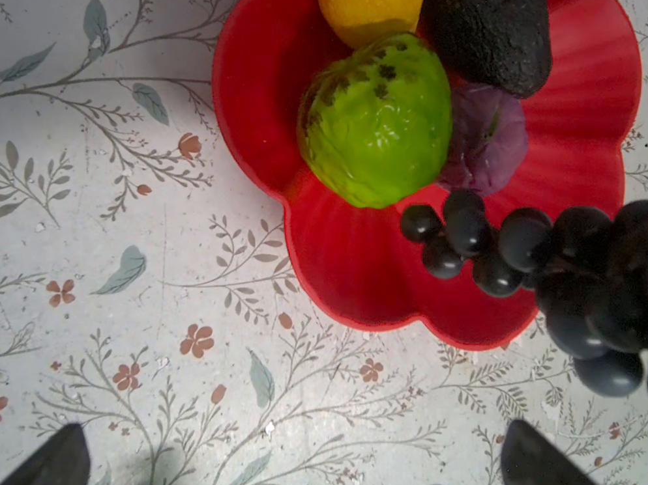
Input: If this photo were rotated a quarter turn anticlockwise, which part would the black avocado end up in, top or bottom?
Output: top
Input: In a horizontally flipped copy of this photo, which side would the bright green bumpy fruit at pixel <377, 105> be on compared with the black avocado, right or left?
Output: right
